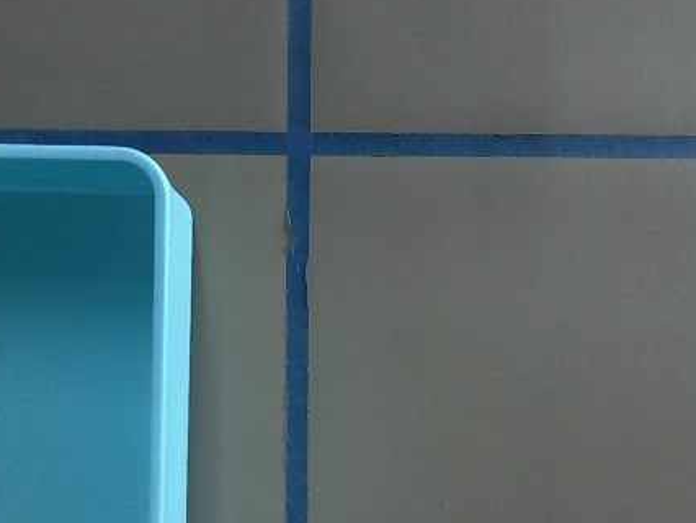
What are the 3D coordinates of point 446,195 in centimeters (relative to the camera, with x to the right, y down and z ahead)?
(4.4, -2.9, 33.6)

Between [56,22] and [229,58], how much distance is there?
2.98 inches

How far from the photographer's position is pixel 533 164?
0.336 meters

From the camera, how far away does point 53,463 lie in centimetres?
32.8

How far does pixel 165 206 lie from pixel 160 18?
110 mm

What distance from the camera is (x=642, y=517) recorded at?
34.4 cm

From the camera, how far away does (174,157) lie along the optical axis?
33.1cm

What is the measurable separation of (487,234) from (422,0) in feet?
0.349

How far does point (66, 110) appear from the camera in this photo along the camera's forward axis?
329 mm

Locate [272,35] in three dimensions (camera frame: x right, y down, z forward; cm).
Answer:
(-3.3, -9.8, 33.0)

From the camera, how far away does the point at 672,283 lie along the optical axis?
341 mm

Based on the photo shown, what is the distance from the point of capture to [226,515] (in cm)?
33.8

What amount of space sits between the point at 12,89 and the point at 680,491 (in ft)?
1.142

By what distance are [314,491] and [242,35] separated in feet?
0.671

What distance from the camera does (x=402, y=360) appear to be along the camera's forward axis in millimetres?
338

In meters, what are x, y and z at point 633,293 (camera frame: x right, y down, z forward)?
(0.128, 0.014, 0.340)

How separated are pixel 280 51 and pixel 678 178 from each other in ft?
0.610

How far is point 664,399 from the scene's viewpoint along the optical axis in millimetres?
343
